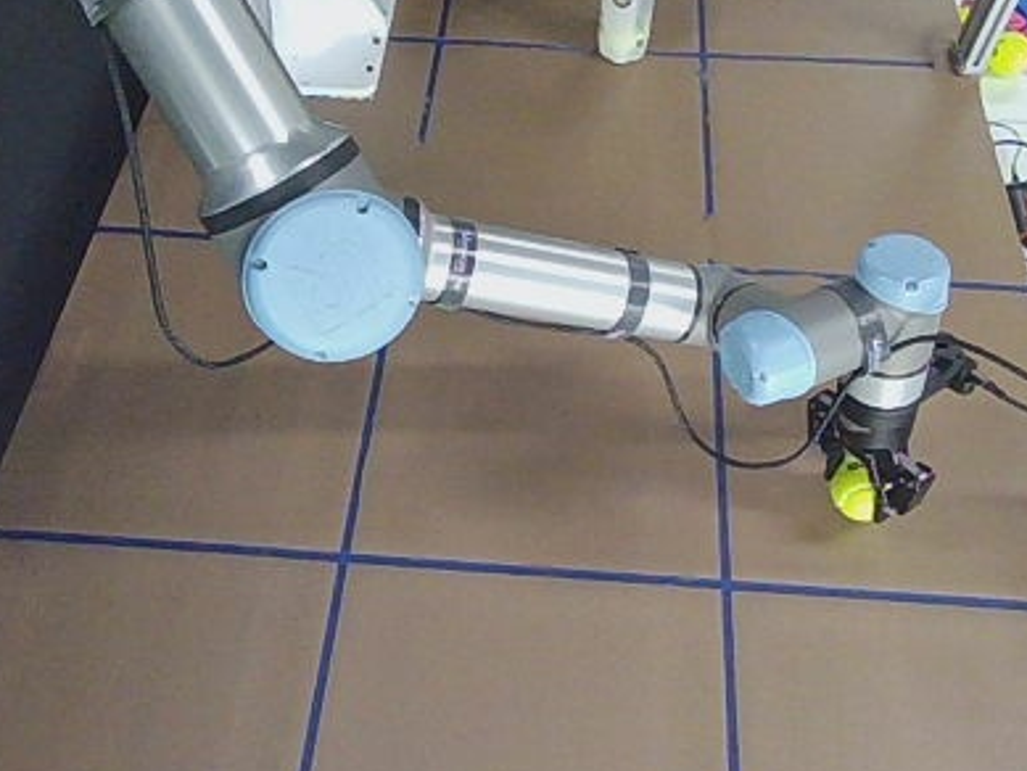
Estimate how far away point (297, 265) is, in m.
0.610
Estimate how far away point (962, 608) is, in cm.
99.3
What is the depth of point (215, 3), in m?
0.598
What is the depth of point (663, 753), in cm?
91.5
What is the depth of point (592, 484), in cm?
107.2
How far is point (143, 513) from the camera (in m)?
1.054
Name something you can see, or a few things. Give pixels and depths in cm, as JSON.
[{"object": "yellow spare tennis ball", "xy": [1015, 56], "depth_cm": 154.8}]
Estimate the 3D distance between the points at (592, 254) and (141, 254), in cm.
67.7
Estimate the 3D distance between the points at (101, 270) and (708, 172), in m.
0.806
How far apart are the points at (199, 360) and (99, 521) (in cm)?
21.2
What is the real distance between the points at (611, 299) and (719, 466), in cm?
31.9
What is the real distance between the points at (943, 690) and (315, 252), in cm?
75.8
